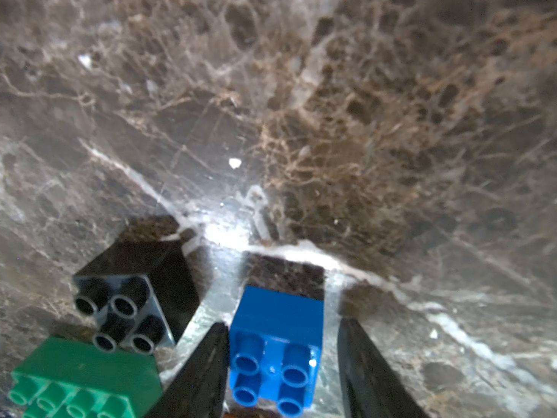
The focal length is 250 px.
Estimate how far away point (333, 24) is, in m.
0.066
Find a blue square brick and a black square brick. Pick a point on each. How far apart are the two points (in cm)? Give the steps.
Blue square brick: at (276, 341), depth ≈ 8.4 cm
Black square brick: at (136, 297), depth ≈ 8.3 cm
Difference in the image plane ≈ 4.8 cm
Depth difference = 8.4 − 8.3 = 0.1 cm
Straight-line distance = √(difference in the image plane² + depth difference²) = √(4.8² + 0.1²) = 4.8 cm
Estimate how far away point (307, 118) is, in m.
0.076
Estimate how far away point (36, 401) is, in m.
0.130
